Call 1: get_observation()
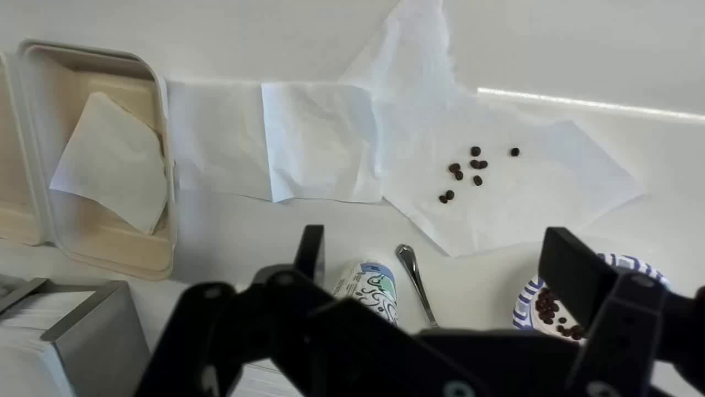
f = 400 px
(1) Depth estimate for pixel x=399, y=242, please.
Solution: 446 millimeters
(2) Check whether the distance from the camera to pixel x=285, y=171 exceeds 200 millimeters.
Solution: yes
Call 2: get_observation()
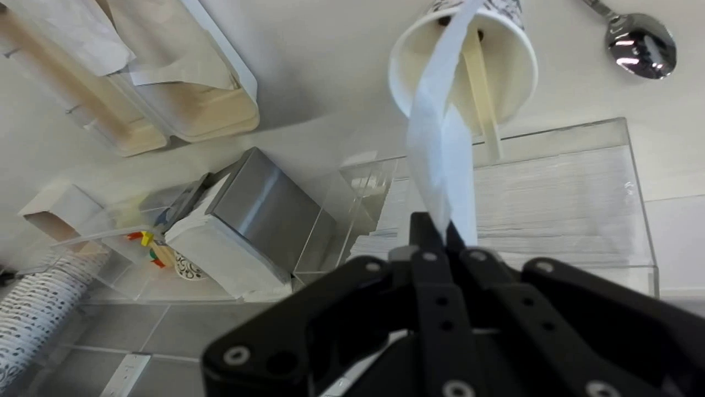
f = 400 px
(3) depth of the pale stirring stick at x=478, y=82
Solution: 270 millimeters
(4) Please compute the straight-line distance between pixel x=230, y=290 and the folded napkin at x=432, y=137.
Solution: 508 millimeters
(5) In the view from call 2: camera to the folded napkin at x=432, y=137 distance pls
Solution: 133 millimeters
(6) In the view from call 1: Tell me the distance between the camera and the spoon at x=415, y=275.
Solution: 458 millimeters
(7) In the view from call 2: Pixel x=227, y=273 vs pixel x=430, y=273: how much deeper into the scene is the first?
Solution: 425 millimeters
